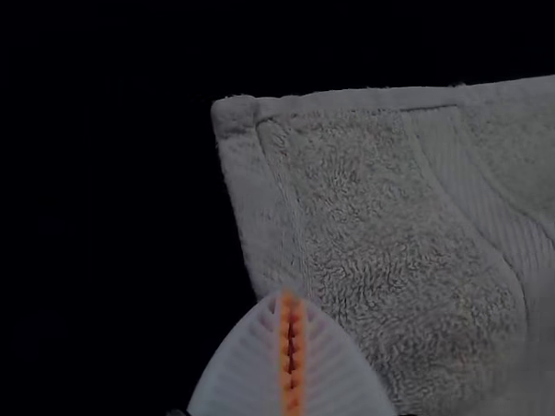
Query: From where the camera is, is the point at (527, 103) the more distant one compared to the towel at (375, 200)? Return a boolean.
Result: True
Query: distance from camera to the point at (390, 181)? Answer in a sentence.
Result: The point at (390, 181) sits about 18.8 cm away.
Query: Depth estimate for the point at (276, 167), please. Tell me briefly.
Result: Somewhere near 18.4 cm.
Query: Distance of the point at (425, 213) from the lens? Answer in a sentence.
Result: It's about 18.9 cm away.
